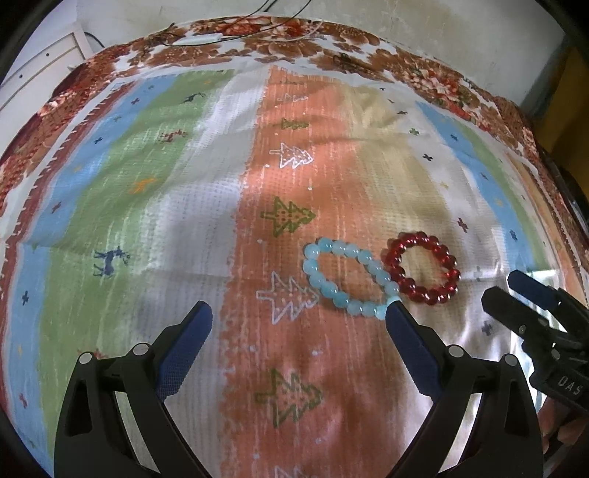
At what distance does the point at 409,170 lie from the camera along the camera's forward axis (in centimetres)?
23.4

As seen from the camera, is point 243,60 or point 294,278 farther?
point 243,60

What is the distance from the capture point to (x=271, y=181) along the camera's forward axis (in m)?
0.192

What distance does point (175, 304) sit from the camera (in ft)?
0.422

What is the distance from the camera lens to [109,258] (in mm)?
131

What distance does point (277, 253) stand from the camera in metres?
0.161

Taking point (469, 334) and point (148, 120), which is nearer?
point (469, 334)

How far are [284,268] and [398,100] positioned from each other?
1.332 feet

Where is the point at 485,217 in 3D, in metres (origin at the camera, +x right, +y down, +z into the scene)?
(0.240, -0.032, 0.216)

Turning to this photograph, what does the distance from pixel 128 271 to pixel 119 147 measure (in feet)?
0.574

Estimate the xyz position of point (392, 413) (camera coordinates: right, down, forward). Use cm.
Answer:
(6.4, 11.7, 11.2)

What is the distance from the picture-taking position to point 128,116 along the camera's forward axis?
22.4cm

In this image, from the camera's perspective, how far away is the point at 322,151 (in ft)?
0.734

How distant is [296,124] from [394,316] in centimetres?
23.2

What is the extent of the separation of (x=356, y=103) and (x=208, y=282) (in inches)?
12.95

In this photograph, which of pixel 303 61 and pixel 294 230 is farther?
pixel 303 61

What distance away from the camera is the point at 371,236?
7.04 inches
